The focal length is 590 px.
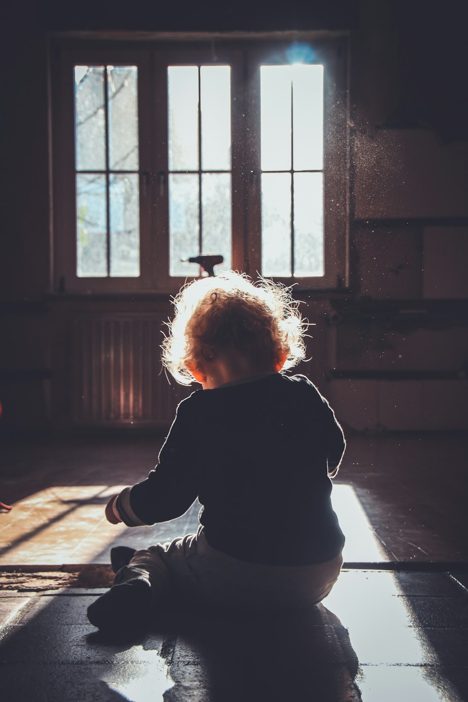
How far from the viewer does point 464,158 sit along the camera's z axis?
3.17 metres

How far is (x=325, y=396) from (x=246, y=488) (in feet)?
7.73

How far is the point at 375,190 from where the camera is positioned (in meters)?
3.26

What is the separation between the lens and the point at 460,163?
10.4 ft

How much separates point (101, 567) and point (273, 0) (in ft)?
10.2

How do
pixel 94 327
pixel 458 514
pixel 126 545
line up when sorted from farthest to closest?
pixel 94 327 → pixel 458 514 → pixel 126 545

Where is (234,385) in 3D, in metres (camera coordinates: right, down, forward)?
(0.00, 0.05, 0.90)

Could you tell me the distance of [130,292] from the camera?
323 cm

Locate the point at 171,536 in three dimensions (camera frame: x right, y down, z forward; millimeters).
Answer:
(-155, 457, 1455)

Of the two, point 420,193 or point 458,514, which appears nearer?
point 458,514

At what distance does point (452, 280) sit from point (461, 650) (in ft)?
8.52

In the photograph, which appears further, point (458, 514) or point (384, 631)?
point (458, 514)

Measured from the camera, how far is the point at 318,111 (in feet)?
10.7

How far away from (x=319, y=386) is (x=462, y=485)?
4.10 feet

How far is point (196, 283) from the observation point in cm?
106

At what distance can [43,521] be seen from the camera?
163cm

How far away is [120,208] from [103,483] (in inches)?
66.8

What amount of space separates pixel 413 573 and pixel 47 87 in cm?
305

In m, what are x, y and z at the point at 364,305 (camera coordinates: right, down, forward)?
(0.71, -0.25, 3.20)

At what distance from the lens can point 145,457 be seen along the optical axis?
2.61 meters

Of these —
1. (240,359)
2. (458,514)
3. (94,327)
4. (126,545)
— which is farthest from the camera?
(94,327)

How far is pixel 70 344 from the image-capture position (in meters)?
3.16

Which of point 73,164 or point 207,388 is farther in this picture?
point 73,164
